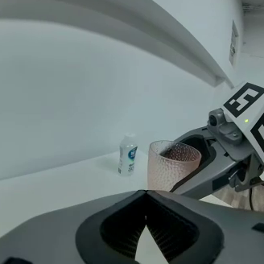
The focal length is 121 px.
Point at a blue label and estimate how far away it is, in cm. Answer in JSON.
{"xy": [127, 155], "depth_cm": 43.9}
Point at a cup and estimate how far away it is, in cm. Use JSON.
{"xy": [172, 163], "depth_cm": 14.4}
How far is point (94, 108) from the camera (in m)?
0.517
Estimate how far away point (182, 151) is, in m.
0.207
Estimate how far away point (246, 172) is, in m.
0.124
